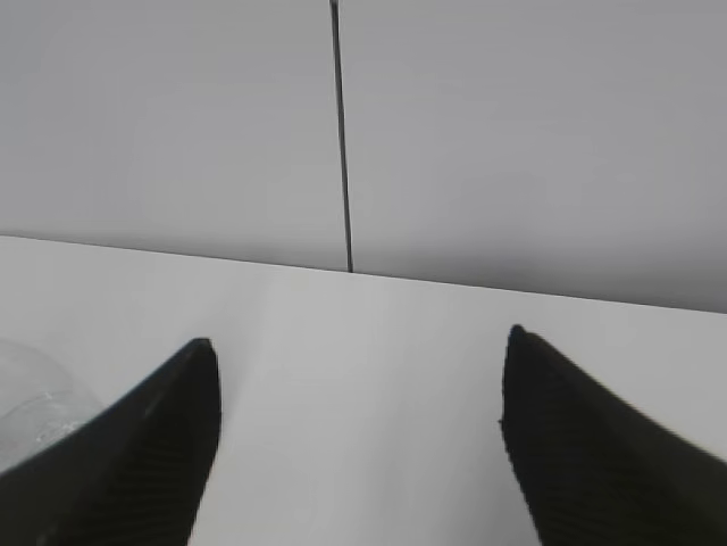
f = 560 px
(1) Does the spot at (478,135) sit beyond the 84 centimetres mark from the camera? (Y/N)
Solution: N
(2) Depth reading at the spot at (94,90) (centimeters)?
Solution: 42.5 centimetres
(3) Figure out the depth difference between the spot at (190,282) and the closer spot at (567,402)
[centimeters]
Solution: 40.0 centimetres
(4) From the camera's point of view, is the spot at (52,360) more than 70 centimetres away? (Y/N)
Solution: N
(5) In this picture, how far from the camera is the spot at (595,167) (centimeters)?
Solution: 41.4 centimetres
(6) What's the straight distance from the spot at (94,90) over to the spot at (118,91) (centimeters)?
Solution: 1.9 centimetres
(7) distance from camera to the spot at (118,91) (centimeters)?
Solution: 42.3 centimetres
